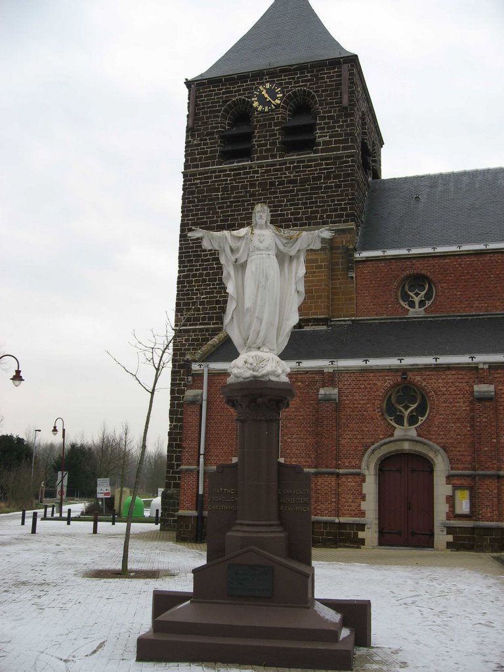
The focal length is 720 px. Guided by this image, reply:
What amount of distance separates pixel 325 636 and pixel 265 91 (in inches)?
924

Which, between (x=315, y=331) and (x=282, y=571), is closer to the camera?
(x=282, y=571)

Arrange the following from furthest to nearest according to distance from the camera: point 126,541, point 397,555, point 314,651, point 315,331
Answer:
point 315,331 > point 397,555 > point 126,541 > point 314,651

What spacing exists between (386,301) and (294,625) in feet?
55.9

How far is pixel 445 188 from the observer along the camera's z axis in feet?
90.0

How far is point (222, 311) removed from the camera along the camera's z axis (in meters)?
26.0

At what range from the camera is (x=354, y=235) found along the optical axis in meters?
24.9

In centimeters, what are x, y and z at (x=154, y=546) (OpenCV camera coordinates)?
(-273, 592, 2009)

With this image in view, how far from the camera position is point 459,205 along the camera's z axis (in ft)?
86.1

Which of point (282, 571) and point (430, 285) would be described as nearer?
point (282, 571)

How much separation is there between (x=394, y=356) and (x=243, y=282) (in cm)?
1131

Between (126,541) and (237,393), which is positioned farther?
(126,541)

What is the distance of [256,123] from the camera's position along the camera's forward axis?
2739cm

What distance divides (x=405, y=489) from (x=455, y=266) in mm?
7743

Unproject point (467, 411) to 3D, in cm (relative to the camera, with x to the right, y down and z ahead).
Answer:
(594, 209, 1973)

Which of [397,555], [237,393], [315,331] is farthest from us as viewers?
[315,331]

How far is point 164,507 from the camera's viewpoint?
2508 cm

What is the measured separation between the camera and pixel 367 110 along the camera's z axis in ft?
95.1

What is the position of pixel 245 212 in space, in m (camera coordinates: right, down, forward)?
(-0.26, -4.59, 26.56)

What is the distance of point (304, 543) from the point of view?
8.85 metres

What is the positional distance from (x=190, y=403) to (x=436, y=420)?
736 cm

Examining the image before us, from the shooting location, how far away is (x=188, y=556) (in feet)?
57.9

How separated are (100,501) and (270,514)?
36.7 m
